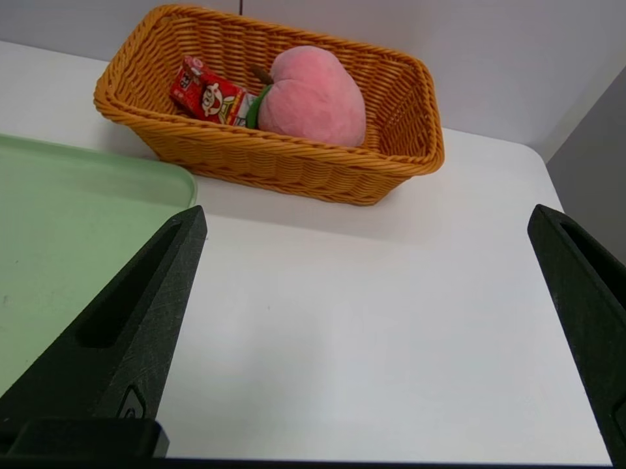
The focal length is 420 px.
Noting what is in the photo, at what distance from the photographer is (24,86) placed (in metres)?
0.457

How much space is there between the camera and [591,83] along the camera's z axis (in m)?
0.489

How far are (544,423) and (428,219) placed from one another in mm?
206

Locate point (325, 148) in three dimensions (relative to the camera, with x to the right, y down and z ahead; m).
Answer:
(0.011, -0.069, 0.340)

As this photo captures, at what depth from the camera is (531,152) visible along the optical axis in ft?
1.776

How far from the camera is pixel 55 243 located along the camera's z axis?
0.344 meters

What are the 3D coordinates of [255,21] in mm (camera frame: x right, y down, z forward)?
(-60, -224, 447)

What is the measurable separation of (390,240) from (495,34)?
262mm

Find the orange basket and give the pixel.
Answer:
(300, 172)

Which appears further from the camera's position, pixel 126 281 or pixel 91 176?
pixel 91 176

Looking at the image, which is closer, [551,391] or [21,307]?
[21,307]

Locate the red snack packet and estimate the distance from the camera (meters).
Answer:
(207,99), 0.411 meters

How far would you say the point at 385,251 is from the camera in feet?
1.297

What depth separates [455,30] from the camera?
453mm

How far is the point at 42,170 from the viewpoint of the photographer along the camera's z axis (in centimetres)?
38.6

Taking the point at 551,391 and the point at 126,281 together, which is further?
the point at 551,391

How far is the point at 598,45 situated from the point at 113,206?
0.532m

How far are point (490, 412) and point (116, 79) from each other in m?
0.398

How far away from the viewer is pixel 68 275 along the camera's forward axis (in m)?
0.328
